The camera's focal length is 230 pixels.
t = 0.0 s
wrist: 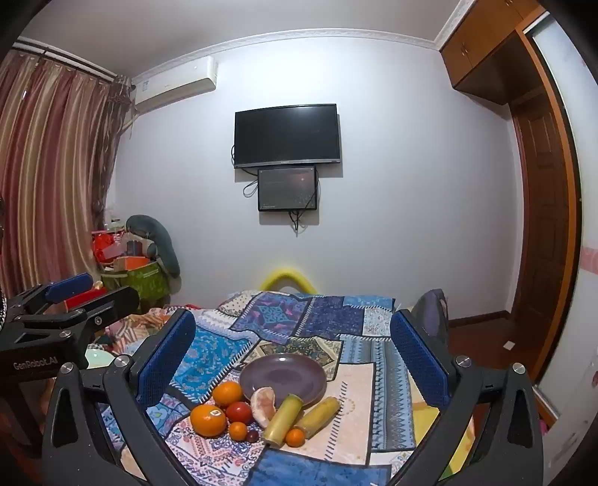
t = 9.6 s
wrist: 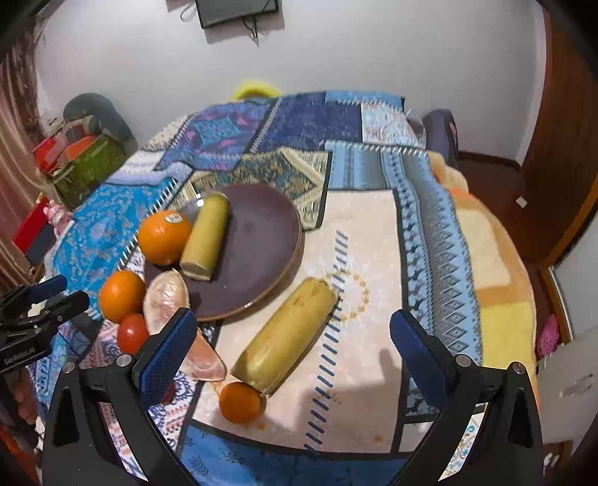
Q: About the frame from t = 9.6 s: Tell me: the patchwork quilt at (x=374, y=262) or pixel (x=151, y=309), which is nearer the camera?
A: Looks like pixel (x=151, y=309).
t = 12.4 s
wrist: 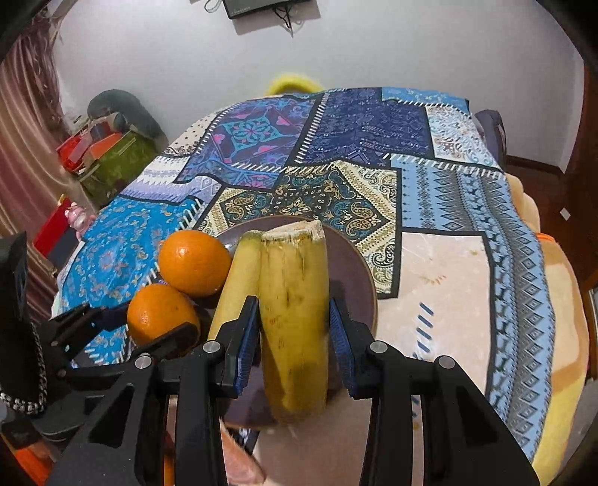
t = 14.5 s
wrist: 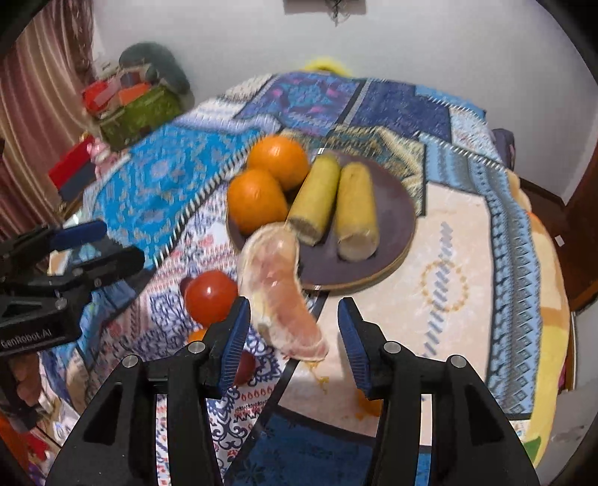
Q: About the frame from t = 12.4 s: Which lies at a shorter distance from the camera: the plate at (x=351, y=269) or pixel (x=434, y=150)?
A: The plate at (x=351, y=269) is nearer the lens.
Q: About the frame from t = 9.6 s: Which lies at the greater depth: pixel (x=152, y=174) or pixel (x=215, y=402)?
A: It would be pixel (x=152, y=174).
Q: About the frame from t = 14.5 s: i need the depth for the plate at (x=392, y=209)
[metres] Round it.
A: Somewhere near 0.2 m.
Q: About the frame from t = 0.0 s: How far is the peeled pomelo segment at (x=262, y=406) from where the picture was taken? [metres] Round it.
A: Close to 0.4 m.
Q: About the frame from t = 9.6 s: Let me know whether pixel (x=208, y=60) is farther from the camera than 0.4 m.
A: Yes.
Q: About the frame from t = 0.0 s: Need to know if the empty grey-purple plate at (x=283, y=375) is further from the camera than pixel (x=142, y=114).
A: No.
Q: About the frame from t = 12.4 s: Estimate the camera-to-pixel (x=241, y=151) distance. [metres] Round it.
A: Looks like 0.4 m.
